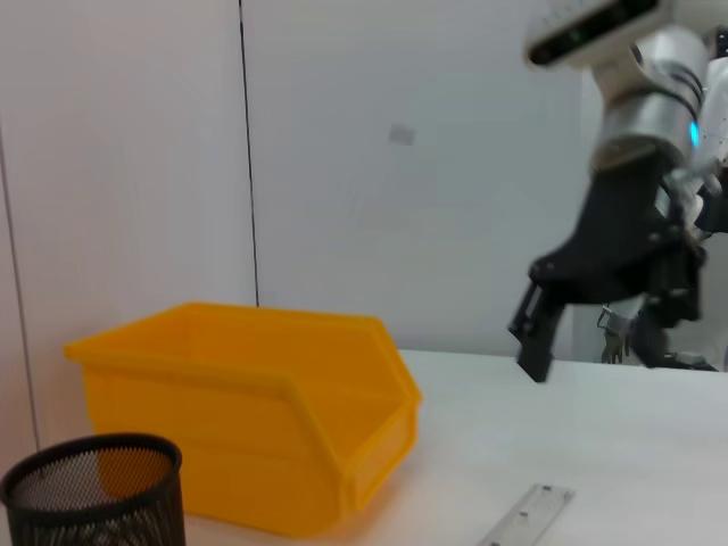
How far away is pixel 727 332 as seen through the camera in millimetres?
2053

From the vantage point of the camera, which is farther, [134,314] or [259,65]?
[259,65]

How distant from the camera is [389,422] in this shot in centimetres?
47.8

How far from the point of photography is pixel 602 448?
569 millimetres

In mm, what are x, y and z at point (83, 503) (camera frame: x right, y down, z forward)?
(-144, 121, 371)

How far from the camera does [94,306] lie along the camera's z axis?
59.7 centimetres

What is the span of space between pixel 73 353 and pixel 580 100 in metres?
0.58

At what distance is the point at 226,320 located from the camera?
0.58 metres

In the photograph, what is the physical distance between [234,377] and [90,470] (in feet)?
0.32

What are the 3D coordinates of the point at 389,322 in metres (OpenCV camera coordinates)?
(0.042, 0.059, 0.869)

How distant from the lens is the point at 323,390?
550mm

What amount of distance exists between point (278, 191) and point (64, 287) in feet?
1.18

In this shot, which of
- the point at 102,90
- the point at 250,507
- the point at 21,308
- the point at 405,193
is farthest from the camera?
the point at 405,193

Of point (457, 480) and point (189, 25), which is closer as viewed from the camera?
point (457, 480)

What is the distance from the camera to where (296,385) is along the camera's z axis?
41.1 centimetres

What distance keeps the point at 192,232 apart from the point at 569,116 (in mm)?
432

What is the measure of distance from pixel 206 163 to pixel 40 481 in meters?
0.48

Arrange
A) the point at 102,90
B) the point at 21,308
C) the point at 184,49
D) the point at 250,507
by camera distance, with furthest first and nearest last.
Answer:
the point at 184,49 → the point at 102,90 → the point at 21,308 → the point at 250,507

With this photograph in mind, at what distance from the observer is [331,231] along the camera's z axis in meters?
0.87

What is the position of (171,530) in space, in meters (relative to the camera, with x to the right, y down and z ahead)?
(-0.088, 0.121, 0.332)

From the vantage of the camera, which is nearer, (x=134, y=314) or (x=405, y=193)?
(x=134, y=314)

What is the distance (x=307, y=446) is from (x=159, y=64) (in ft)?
1.44

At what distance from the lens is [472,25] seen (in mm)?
778
